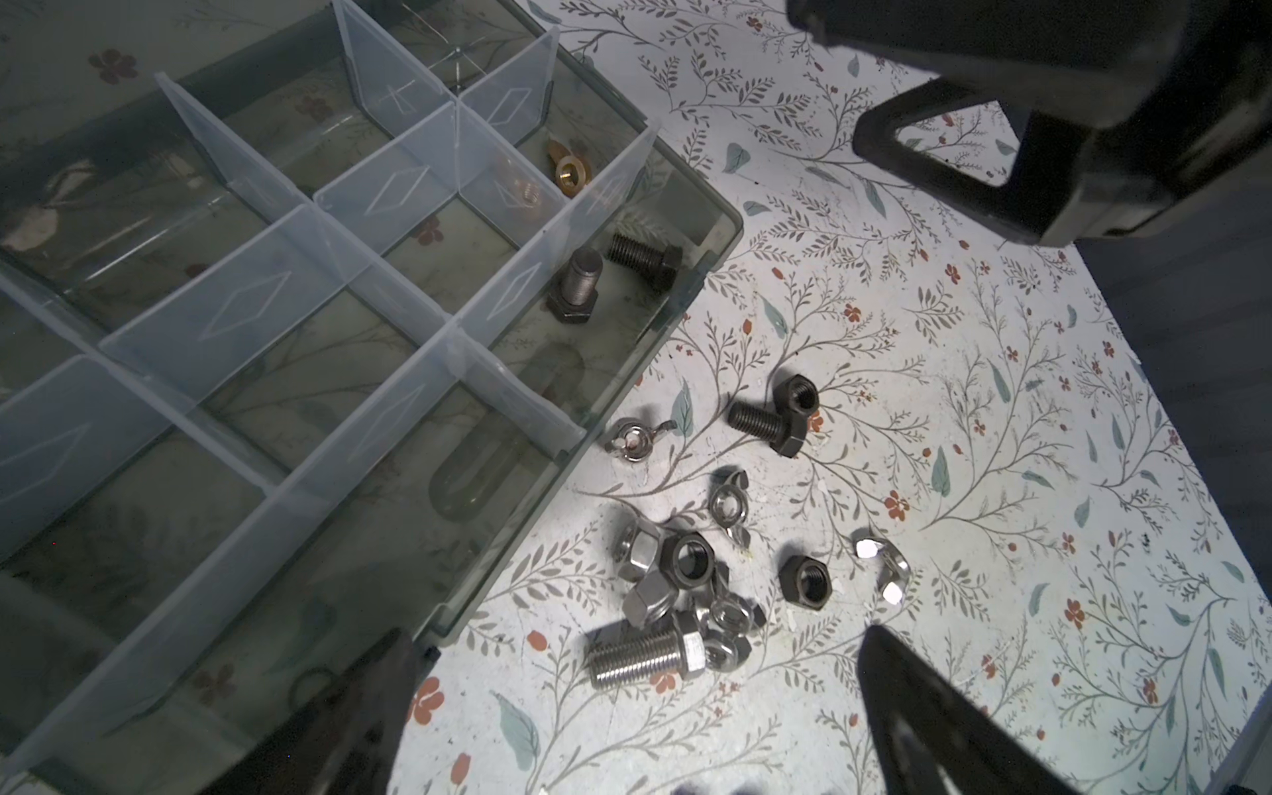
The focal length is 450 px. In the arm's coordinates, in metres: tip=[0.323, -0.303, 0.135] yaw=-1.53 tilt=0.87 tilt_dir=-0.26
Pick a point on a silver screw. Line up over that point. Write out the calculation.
Silver screw: at (642, 657)
Going straight down, the gripper lands at: (547, 609)
Offset right in the image ≈ 0.039 m
Offset up in the image ≈ -0.018 m
Image right, in the arm's axes = (cos(yaw), sin(yaw)) = (cos(-1.53), sin(-1.53)) = (0.041, -0.999)
Image up, in the arm's axes = (-sin(yaw), cos(yaw)) = (0.999, 0.041)
Move = offset right × image right + offset up × image up = 0.039 × (0.041, -0.999) + (-0.018) × (0.999, 0.041) = (-0.016, -0.040) m
New position = tip + move = (0.323, -0.303) + (-0.016, -0.040) = (0.307, -0.343) m
Distance to move = √((-0.016)² + (-0.040)²) = 0.043 m
Lined up already (within 0.02 m)? 0.043 ≥ 0.02, so no
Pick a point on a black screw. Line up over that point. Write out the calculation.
Black screw: at (763, 423)
Going straight down, the gripper lands at: (547, 609)
Offset right in the image ≈ 0.112 m
Offset up in the image ≈ 0.088 m
Image right, in the arm's axes = (cos(yaw), sin(yaw)) = (cos(-1.53), sin(-1.53)) = (0.041, -0.999)
Image up, in the arm's axes = (-sin(yaw), cos(yaw)) = (0.999, 0.041)
Move = offset right × image right + offset up × image up = 0.112 × (0.041, -0.999) + 0.088 × (0.999, 0.041) = (0.093, -0.108) m
New position = tip + move = (0.323, -0.303) + (0.093, -0.108) = (0.416, -0.411) m
Distance to move = √(0.093² + (-0.108)²) = 0.143 m
Lined up already (within 0.02 m)? 0.143 ≥ 0.02, so no
